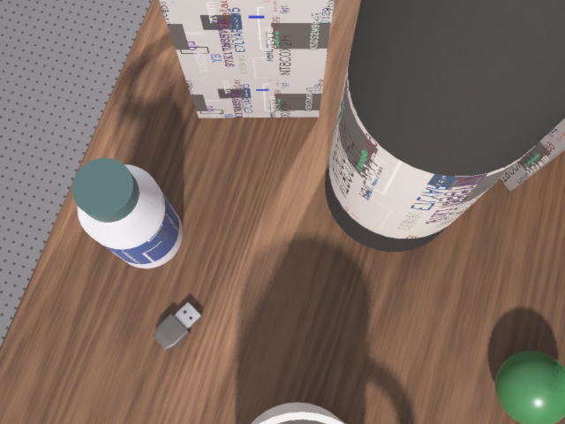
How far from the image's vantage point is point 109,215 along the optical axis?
29.7cm

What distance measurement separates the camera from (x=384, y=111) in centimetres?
22.5

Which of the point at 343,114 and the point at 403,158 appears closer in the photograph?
the point at 403,158

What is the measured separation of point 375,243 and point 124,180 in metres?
0.161

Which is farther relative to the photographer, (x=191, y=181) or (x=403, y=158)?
(x=191, y=181)

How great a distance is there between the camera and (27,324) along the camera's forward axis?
0.386 metres

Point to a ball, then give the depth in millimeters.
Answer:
(531, 388), 336 millimeters

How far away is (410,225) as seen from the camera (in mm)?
327

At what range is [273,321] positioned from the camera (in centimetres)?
38.6

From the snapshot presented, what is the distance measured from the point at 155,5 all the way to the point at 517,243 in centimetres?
30.1

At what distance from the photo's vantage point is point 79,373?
1.240ft

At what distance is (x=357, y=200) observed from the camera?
0.327 m

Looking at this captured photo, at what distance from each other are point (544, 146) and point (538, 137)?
0.438ft

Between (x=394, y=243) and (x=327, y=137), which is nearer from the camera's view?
(x=394, y=243)

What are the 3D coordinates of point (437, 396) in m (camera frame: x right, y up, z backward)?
(0.094, -0.112, -0.373)

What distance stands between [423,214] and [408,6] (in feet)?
0.484

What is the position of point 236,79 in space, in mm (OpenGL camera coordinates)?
(-28, 79, -366)

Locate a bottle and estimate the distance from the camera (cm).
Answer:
(126,212), 30.6 cm

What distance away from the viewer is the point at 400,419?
0.370 metres
